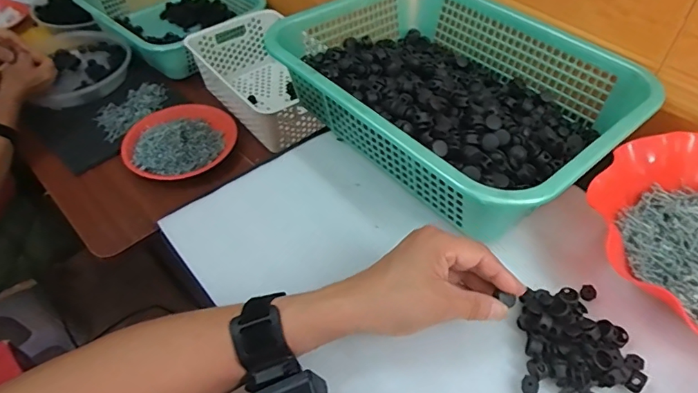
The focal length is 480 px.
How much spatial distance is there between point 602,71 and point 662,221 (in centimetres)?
19.3

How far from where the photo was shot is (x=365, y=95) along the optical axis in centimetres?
49.4

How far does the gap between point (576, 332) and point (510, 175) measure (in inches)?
5.82

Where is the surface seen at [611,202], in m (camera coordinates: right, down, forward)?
(0.270, 0.006, 0.474)

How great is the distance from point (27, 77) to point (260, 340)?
852 millimetres

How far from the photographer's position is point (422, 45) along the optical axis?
0.694m

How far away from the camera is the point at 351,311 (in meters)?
0.358

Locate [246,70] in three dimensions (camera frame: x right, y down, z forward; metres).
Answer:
(-0.229, -0.284, 1.077)

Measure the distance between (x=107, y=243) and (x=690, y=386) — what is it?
2.619ft

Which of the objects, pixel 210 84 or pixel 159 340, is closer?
pixel 159 340

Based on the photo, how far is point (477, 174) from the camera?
423 mm

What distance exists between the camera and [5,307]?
112.5 cm

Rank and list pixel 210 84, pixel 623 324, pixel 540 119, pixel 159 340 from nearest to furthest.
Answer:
pixel 159 340 < pixel 623 324 < pixel 540 119 < pixel 210 84

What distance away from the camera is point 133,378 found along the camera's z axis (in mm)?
343

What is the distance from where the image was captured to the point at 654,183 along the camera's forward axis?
48.1 cm

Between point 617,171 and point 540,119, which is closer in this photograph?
point 617,171

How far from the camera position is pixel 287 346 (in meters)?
0.356

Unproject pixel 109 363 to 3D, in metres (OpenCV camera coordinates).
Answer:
(-0.166, 0.116, 0.345)

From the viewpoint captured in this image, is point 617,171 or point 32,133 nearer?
point 617,171

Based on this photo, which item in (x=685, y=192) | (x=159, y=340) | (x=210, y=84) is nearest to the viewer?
(x=159, y=340)

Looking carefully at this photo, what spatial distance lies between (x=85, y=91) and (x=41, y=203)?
0.238m

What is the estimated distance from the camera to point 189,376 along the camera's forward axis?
353mm

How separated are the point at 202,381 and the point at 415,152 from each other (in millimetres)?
260
